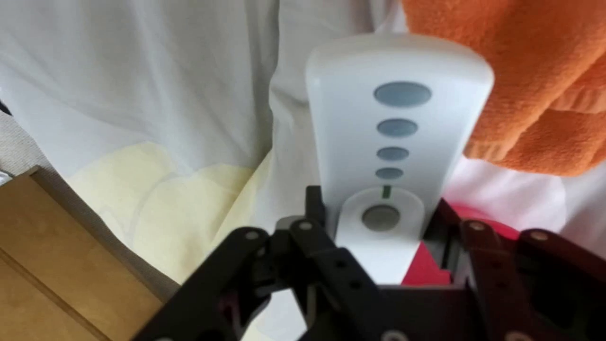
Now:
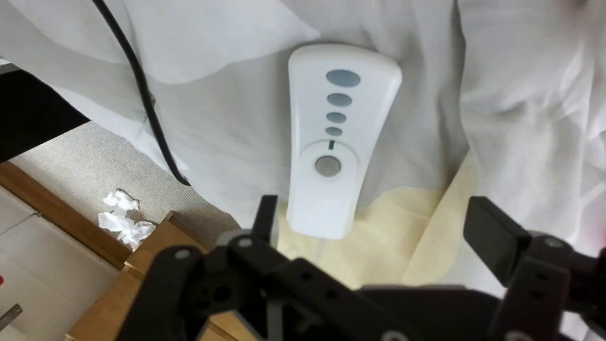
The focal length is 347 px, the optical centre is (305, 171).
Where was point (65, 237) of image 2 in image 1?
out of view
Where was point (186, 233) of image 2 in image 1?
[50, 194]
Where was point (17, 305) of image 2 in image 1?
out of view
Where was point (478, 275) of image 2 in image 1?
hidden
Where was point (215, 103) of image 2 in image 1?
[34, 28]
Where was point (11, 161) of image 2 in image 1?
out of view
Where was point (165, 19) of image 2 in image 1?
out of view
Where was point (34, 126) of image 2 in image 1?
out of view
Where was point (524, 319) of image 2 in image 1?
on the gripper
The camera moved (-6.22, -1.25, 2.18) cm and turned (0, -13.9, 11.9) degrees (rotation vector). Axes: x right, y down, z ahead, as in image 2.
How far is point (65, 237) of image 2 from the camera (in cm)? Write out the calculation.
Match in image 1: out of view, so can't triangulate
Estimated depth ≈ 132.2 cm
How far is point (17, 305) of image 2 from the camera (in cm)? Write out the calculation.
Match in image 1: out of view, so can't triangulate
Estimated depth ≈ 56.1 cm
